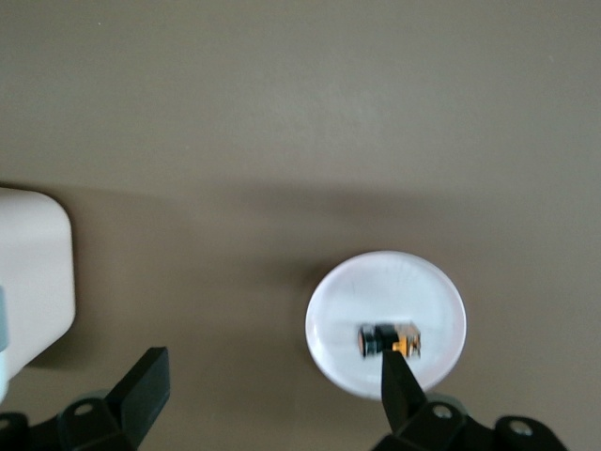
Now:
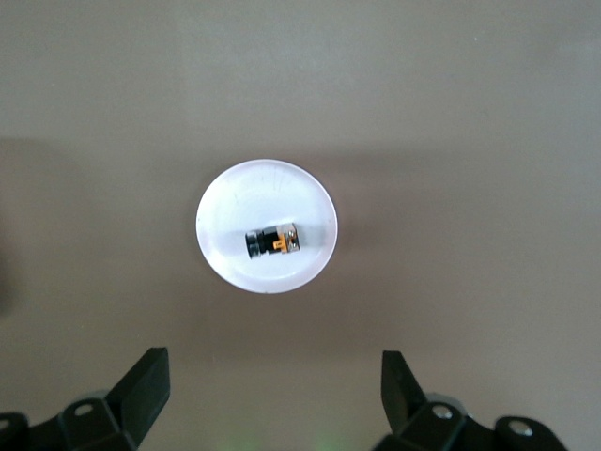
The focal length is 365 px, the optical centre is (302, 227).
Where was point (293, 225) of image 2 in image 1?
[413, 324]
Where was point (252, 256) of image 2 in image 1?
[366, 355]
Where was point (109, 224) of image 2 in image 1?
[210, 294]
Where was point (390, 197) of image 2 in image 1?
[526, 308]
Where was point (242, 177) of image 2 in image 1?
[365, 265]
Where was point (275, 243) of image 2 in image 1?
[394, 345]
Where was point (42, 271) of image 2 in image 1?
[129, 332]
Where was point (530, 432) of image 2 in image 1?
on the gripper
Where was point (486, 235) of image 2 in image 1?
out of view
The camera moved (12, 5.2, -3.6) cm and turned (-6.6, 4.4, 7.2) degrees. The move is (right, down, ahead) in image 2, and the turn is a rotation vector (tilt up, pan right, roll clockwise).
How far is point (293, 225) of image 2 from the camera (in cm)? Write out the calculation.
In image 1: (413, 324)
Lens distortion: small
Corrected for the turn = (413, 324) rotated by (6.6, -4.4, -7.2) degrees = (389, 266)
Disparity in x = 389 - 293 = 96 px
Pixels from centre = 389 - 302 = 87 px
Depth = (focal length * move right - pixels from centre * move ahead) / disparity = (365 * 12 - 87 * (-3.6)) / 96 = (4380 - (-313.2)) / 96 = 4693.2 / 96 = 48.9 cm
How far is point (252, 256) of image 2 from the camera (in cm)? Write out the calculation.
In image 1: (366, 355)
Lens distortion: small
Corrected for the turn = (366, 355) rotated by (6.6, -4.4, -7.2) degrees = (348, 302)
Disparity in x = 348 - 252 = 96 px
Pixels from centre = 348 - 302 = 46 px
Depth = (focal length * move right - pixels from centre * move ahead) / disparity = (365 * 12 - 46 * (-3.6)) / 96 = (4380 - (-165.6)) / 96 = 4545.6 / 96 = 47.4 cm
